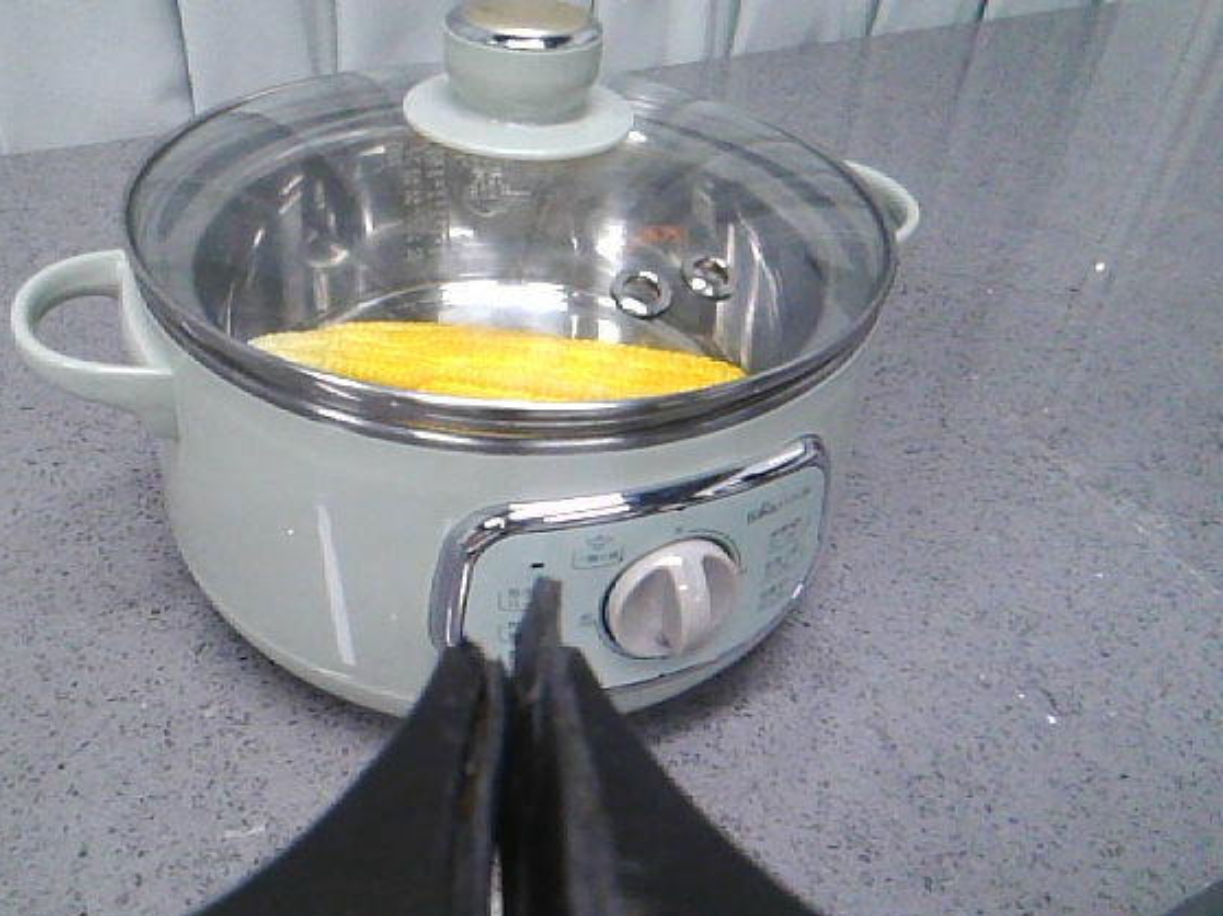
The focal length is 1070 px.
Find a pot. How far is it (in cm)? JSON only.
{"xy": [362, 524], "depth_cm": 28.2}
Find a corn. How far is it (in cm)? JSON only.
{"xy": [417, 356], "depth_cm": 35.8}
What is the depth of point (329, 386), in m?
0.262
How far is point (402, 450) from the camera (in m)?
0.264
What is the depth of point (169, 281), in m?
0.309
